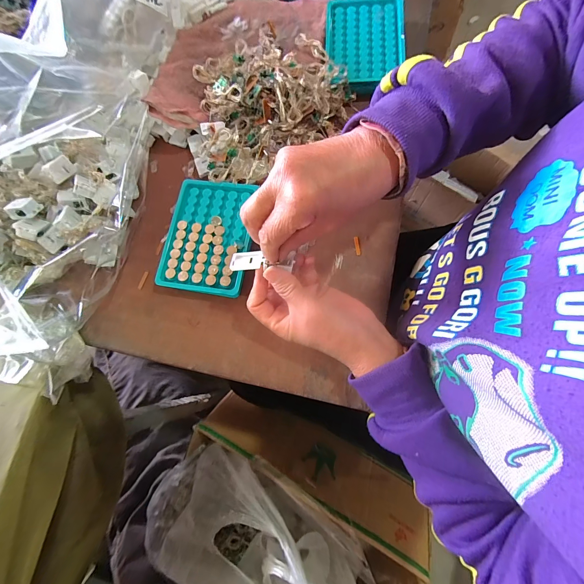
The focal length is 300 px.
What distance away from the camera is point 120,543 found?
601 mm

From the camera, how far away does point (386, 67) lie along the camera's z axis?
14.59 inches

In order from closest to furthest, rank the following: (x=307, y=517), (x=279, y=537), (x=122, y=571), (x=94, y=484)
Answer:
(x=279, y=537), (x=94, y=484), (x=307, y=517), (x=122, y=571)

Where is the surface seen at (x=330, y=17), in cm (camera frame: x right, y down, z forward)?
(5.0, -35.4, 39.1)

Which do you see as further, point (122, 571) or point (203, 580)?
point (122, 571)

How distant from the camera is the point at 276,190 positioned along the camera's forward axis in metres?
0.204

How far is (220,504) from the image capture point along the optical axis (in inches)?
15.63

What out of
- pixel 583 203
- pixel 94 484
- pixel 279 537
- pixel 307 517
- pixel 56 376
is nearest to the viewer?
pixel 583 203

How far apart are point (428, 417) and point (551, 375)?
0.104 meters

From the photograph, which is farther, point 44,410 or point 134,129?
point 134,129

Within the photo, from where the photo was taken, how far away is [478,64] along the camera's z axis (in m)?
0.222

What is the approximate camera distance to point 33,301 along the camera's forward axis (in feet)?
1.157

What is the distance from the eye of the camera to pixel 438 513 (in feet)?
0.822

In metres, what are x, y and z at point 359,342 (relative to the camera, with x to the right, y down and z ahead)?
(0.057, 0.043, 0.257)

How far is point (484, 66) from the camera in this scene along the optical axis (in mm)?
220

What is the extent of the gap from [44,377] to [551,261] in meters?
0.423

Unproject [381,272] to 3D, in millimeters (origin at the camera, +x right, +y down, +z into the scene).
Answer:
(96, -21, 326)

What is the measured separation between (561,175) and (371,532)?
520mm

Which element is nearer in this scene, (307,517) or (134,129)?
(134,129)

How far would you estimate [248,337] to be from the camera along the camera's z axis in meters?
0.321

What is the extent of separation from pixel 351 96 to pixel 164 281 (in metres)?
0.319

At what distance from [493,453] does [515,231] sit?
14.7 centimetres

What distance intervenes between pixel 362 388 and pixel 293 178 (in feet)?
0.598
